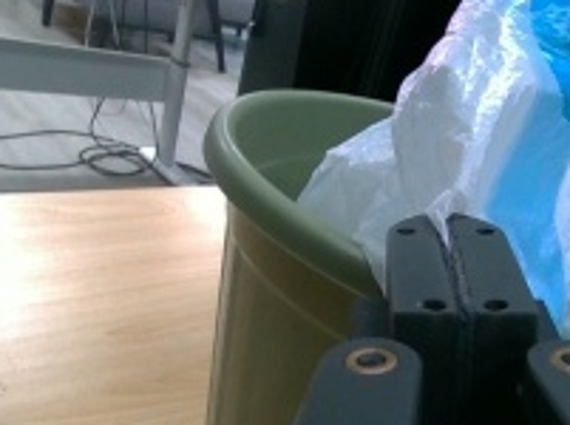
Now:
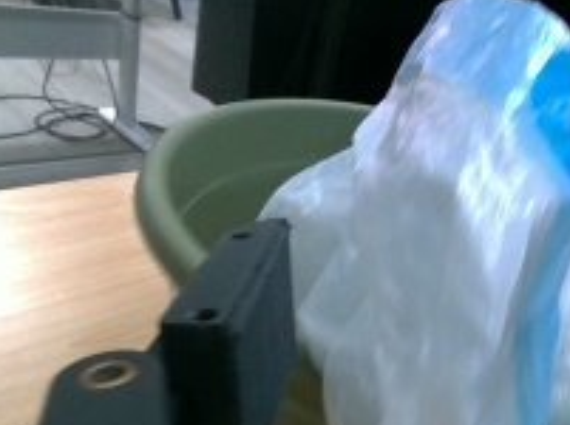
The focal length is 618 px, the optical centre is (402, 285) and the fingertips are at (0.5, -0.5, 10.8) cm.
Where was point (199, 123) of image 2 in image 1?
[261, 101]
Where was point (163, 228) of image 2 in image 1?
[238, 168]
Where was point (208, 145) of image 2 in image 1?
[267, 124]
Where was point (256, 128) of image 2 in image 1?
[312, 118]
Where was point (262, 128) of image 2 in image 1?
[317, 118]
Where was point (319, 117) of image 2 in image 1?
[364, 116]
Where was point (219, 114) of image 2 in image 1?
[282, 97]
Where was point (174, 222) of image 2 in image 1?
[249, 167]
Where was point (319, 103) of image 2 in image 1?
[366, 102]
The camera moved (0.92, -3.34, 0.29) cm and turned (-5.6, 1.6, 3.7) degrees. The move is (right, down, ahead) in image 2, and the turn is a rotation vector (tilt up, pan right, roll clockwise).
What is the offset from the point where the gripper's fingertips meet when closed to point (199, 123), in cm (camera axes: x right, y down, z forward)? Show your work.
In image 1: (261, 101)
Lens distortion: small
With the camera's turn undone = (261, 101) rotated by (5.6, -1.6, -3.7) degrees = (223, 42)
Disparity in y = 42 - 123 = -81 px
Pixels from centre = 42 - 285 = -243 px
Depth = (focal length * move down - pixels from centre * move ahead) / disparity = (618 * (-3.34) - (-243) * 0.29) / (-81) = (-2064.12 - (-70.47)) / (-81) = -1993.65 / (-81) = 24.6 cm
Right of the camera = (x - centre x) * depth / focal length = (199 - 402) * 24.6 / 618 = -8.1 cm
Down from the camera = (y - centre y) * depth / focal length = (123 - 285) * 24.6 / 618 = -6.4 cm
From the fingertips = (right, down, depth) - fingertips = (-8.1, -6.4, 24.6) - (0.5, -0.5, 10.8) = (-8.6, -5.9, 13.8) cm
If I closed now, would that point be between the fingertips? no
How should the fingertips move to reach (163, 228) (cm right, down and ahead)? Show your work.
In image 1: (238, 168)
Lens distortion: small
With the camera's turn undone = (238, 168) rotated by (5.6, -1.6, -3.7) degrees = (206, 115)
Disparity in y = 115 - 228 = -113 px
Pixels from centre = 115 - 285 = -170 px
Depth = (focal length * move down - pixels from centre * move ahead) / disparity = (618 * (-3.34) - (-170) * 0.29) / (-113) = (-2064.12 - (-49.3)) / (-113) = -2014.82 / (-113) = 17.8 cm
Right of the camera = (x - centre x) * depth / focal length = (163 - 402) * 17.8 / 618 = -6.9 cm
Down from the camera = (y - centre y) * depth / focal length = (228 - 285) * 17.8 / 618 = -1.6 cm
From the fingertips = (right, down, depth) - fingertips = (-6.9, -1.6, 17.8) - (0.5, -0.5, 10.8) = (-7.4, -1.1, 7.0) cm
If I closed now, would that point be between the fingertips? no
